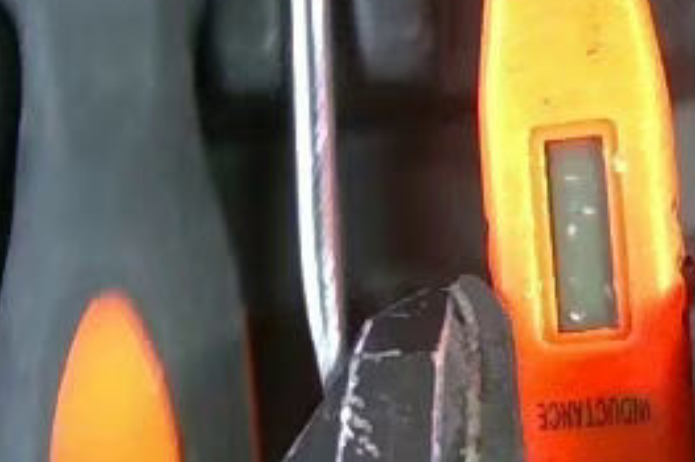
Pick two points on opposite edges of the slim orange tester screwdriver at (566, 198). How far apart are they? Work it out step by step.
Physical size ~ 1.7 cm
Endpoints: (487, 206), (674, 189)
Size in the image = sqrt((674 - 487)**2 + (206 - 189)**2) = 188 px
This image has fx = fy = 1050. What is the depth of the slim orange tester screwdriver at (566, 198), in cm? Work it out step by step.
Depth = focal length * physical size / size in the image = 1050 * 1.7 / 188 = 9.5 cm
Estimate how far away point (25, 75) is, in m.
0.102
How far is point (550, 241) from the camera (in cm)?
9.4
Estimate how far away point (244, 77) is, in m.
0.109
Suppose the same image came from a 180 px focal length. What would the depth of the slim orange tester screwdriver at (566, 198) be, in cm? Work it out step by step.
Depth = focal length * physical size / size in the image = 180 * 1.7 / 188 = 1.6 cm
